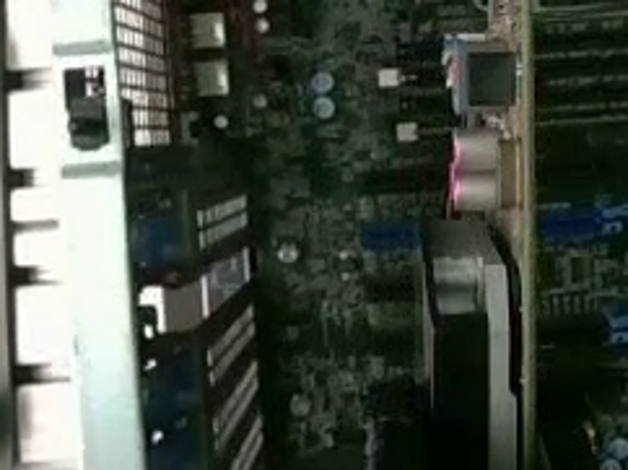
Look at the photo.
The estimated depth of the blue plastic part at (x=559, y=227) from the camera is 39 cm.
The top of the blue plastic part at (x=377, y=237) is 2 cm above the table.
